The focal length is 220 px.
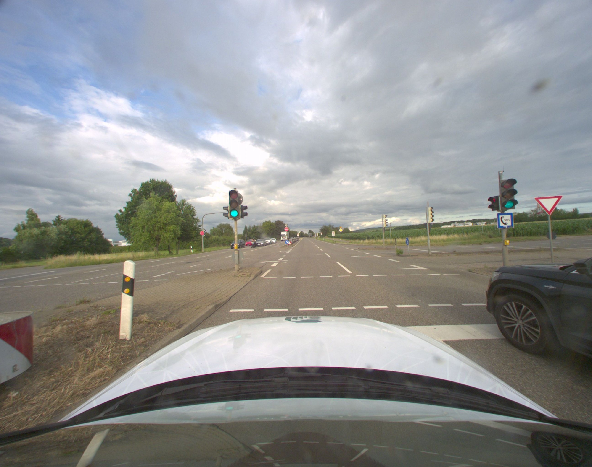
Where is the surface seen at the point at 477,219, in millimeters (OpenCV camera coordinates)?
(7200, -490, 9018)

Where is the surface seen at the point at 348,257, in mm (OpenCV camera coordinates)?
(3529, 1820, 16284)

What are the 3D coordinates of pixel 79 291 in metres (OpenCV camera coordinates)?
(-7.50, 1.99, 7.55)

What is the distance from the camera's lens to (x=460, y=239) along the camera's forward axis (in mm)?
31264

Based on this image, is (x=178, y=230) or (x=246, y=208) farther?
(x=178, y=230)

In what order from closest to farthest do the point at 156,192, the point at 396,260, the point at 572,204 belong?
the point at 572,204 → the point at 396,260 → the point at 156,192

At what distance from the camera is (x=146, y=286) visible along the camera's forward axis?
759cm

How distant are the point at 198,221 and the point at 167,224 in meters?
7.66

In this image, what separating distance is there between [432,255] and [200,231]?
100ft

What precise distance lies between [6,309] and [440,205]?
20987mm

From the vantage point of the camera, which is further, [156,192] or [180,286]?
[156,192]

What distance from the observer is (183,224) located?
1444 inches

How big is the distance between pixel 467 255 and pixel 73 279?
75.5ft

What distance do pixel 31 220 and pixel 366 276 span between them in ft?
333

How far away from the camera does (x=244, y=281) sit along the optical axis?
7594mm

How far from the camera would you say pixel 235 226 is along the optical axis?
942 cm

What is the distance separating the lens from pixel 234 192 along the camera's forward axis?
30.0 ft

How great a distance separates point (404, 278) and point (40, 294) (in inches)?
495

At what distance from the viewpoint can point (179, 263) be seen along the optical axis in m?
16.2

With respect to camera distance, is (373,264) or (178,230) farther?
(178,230)

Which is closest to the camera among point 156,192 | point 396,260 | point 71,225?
point 396,260

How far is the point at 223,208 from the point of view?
30.3 ft

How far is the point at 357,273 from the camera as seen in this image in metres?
8.84
